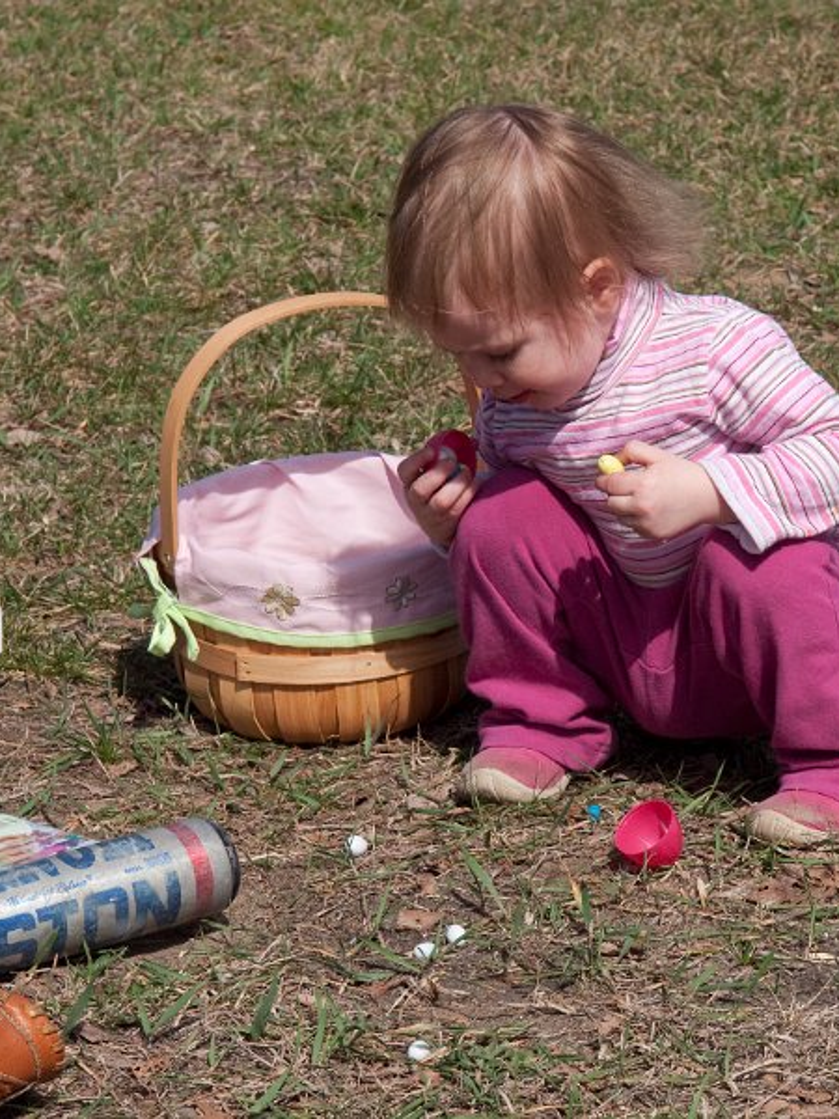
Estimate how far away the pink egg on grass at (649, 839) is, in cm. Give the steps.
Edges: (613, 837), (684, 837)
Actual span ≈ 10.9 cm
Apparent span = 684 − 613 = 71 px
Focal length ≈ 1910 px
Depth = focal length × actual span ÷ apparent span = 1910 × 10.9 ÷ 71 = 293.2 cm
